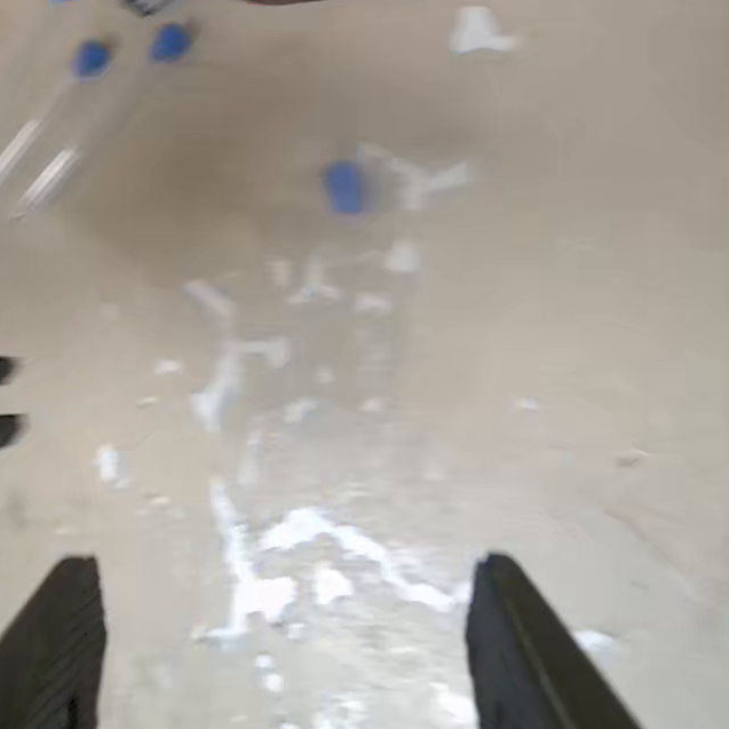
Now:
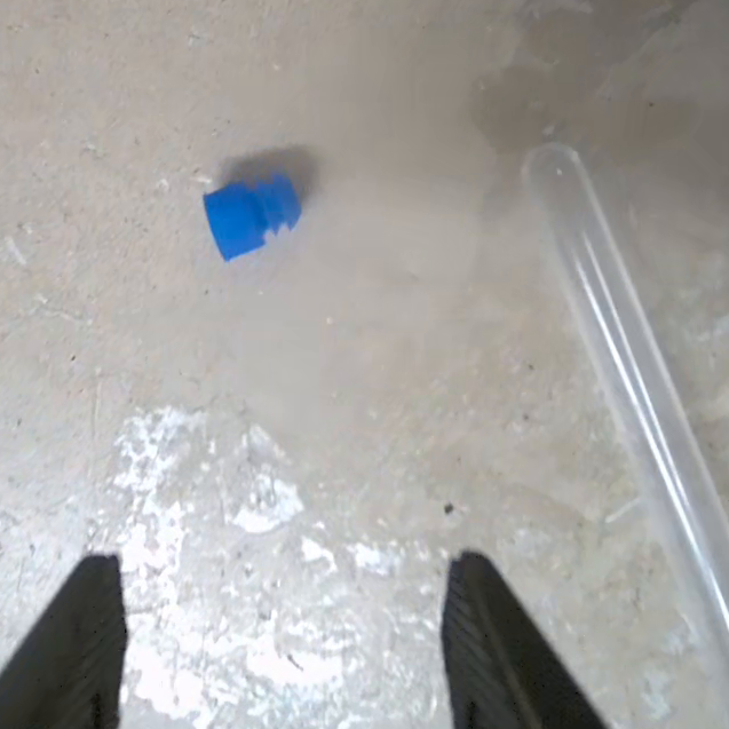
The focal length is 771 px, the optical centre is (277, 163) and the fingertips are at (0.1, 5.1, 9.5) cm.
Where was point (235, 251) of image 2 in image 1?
out of view
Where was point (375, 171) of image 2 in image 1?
out of view
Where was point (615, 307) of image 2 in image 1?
out of view
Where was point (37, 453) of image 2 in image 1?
[715, 417]
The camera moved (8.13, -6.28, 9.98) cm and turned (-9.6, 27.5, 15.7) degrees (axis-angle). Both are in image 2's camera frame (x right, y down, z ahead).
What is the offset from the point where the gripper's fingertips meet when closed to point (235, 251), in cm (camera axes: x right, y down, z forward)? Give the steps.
Match in image 1: out of view, so can't triangulate
Depth by eye ≈ 17.8 cm
Right of the camera = (x - centre x) * depth / focal length = (235 - 277) * 17.8 / 771 = -1.0 cm
Down from the camera = (y - centre y) * depth / focal length = (251 - 163) * 17.8 / 771 = 2.0 cm
Offset = (right, down, depth) - fingertips = (-1.0, 2.0, 17.8) - (0.1, 5.1, 9.5) = (-1.1, -3.1, 8.3) cm
Between the fingers? no
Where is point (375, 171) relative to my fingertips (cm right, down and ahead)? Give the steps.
Match in image 1: out of view, so can't triangulate
Depth by eye ≈ 18.5 cm
Right of the camera = (x - centre x) * depth / focal length = (375 - 277) * 18.5 / 771 = 2.4 cm
Down from the camera = (y - centre y) * depth / focal length = (171 - 163) * 18.5 / 771 = 0.2 cm
Offset = (right, down, depth) - fingertips = (2.4, 0.2, 18.5) - (0.1, 5.1, 9.5) = (2.3, -4.9, 9.0) cm
Between the fingers? no
